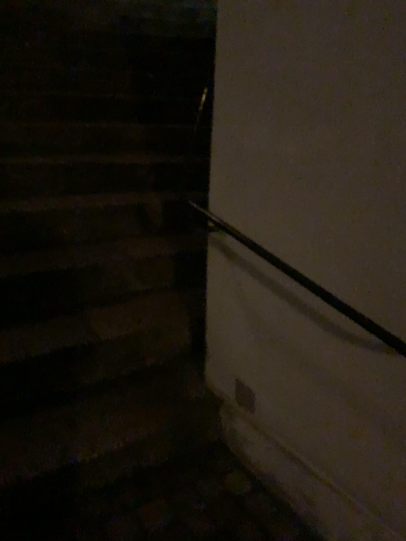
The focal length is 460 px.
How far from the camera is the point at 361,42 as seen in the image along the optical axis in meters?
1.00

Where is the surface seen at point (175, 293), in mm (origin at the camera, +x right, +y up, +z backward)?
(-125, -137, -2146)

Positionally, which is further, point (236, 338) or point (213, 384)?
point (213, 384)

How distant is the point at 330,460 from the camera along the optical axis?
1.28 m

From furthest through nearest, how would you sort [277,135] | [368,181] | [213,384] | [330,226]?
[213,384] → [277,135] → [330,226] → [368,181]

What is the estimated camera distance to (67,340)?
1733 millimetres

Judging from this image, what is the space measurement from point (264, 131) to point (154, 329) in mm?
954

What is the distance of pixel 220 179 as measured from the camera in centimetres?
148

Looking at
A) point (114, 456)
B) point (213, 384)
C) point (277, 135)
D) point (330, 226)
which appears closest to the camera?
point (330, 226)

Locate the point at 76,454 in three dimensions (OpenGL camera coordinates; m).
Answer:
(-0.39, -0.59, -1.42)

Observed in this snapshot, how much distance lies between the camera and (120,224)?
2316 mm

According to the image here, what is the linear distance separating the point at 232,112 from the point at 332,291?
0.62 metres

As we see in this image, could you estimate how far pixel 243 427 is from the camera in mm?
1567

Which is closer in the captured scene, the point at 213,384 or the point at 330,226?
the point at 330,226

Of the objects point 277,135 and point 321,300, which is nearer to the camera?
point 321,300

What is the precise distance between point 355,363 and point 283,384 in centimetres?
30

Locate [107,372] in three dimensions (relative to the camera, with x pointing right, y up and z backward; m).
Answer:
(-0.37, -0.42, -1.79)

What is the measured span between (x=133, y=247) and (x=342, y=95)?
1358 millimetres

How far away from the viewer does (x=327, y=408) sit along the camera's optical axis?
49.6 inches

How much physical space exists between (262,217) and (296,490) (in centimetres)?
84

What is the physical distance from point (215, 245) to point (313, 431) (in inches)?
25.9

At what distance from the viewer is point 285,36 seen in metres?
1.16

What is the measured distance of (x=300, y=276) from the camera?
1.09 m
